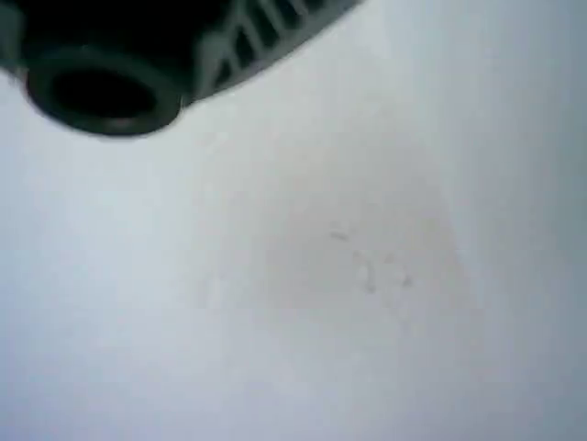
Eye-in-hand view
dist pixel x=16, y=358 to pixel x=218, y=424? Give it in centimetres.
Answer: My estimate is 10.8 cm.
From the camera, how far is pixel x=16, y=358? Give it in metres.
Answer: Depth: 0.212 m.
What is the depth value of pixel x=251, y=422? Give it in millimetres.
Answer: Roughly 216 mm.
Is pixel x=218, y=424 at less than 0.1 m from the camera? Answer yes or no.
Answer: No
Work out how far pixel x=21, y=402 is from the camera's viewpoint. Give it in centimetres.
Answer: Roughly 21.2 cm from the viewpoint.
